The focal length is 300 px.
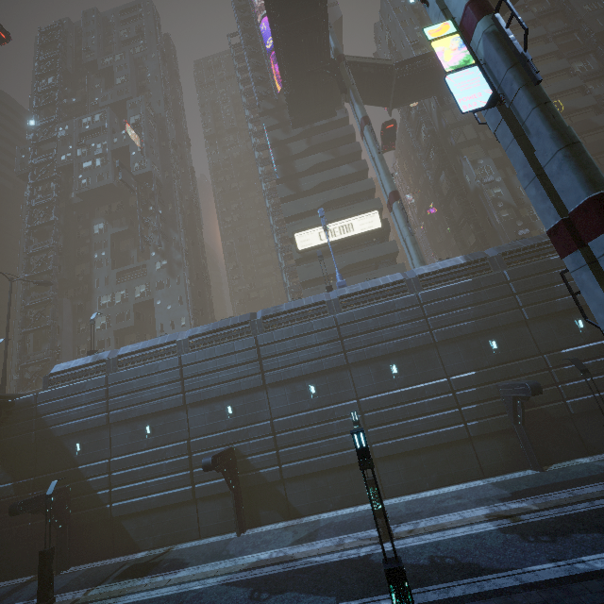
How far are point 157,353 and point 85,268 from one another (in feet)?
98.4

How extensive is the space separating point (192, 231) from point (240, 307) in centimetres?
2056

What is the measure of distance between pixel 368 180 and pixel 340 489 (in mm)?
33424

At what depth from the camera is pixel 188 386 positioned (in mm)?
21938

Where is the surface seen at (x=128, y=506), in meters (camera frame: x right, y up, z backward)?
(-11.61, -13.70, -20.25)

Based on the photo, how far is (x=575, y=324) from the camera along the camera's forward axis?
64.0 feet

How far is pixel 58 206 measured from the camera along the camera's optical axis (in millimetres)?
45250

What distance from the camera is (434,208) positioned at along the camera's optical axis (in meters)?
47.4

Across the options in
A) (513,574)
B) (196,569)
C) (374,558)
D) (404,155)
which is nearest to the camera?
(513,574)

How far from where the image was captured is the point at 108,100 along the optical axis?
50.8m

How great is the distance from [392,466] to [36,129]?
70.3 m

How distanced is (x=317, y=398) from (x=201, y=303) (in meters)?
31.0

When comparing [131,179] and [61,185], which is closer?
[131,179]

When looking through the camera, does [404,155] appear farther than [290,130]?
Yes

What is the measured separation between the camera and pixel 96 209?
46688 millimetres

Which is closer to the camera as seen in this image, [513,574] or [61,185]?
[513,574]

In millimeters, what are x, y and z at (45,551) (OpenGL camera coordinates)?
(-13310, -12967, -15688)

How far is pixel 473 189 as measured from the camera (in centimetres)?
3562

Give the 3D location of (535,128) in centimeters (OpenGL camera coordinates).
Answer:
(768, 569, -993)

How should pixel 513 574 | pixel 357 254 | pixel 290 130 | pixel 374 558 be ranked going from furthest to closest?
1. pixel 290 130
2. pixel 357 254
3. pixel 374 558
4. pixel 513 574

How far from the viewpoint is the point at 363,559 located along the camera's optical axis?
12.6 metres

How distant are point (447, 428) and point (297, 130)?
4013cm

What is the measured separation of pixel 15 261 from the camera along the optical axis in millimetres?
58500
